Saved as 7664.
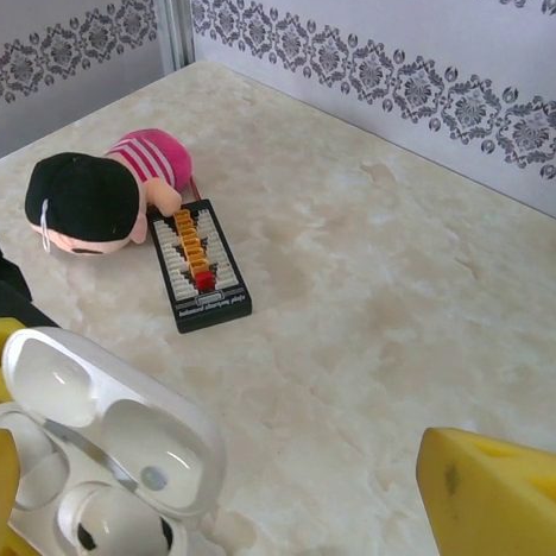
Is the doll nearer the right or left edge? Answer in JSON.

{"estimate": "left"}

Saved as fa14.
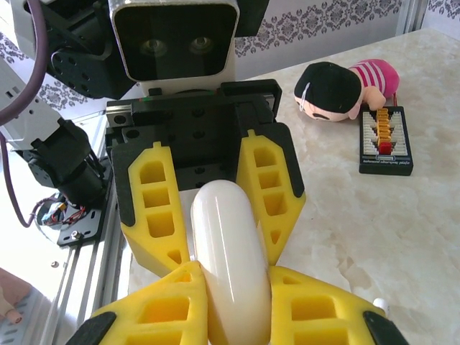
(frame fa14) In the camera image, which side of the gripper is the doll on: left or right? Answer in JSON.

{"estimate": "right"}

